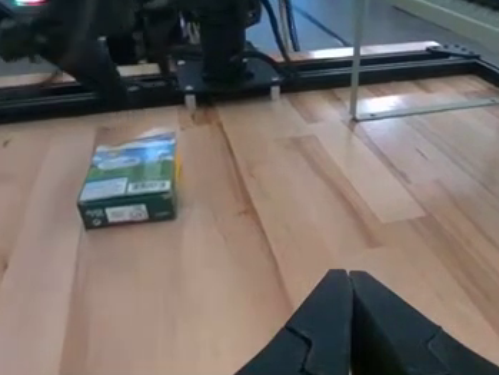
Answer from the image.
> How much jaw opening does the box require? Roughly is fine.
8 centimetres.
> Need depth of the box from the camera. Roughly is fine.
36 centimetres.
